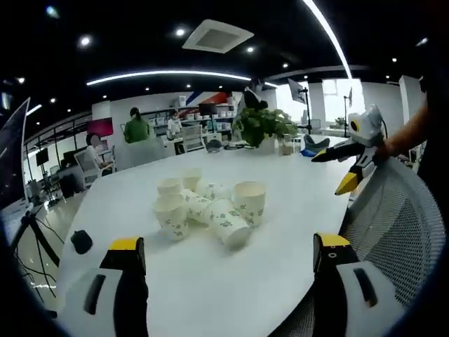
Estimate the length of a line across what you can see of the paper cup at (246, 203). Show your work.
Real size ≈ 5.9 cm
Opposite edges: (233, 203), (263, 204)
Size in the image = √((263 − 233)² + (204 − 203)²) = 30 px
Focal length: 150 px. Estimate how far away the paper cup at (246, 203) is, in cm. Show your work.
Distance = focal length × real size / size in the image = 150 × 5.9 / 30 = 29.5 cm
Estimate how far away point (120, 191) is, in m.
0.552
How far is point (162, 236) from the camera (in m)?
0.284
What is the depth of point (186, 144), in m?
3.078
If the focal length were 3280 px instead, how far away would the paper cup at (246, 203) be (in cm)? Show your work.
Distance = focal length × real size / size in the image = 3280 × 5.9 / 30 = 645.1 cm
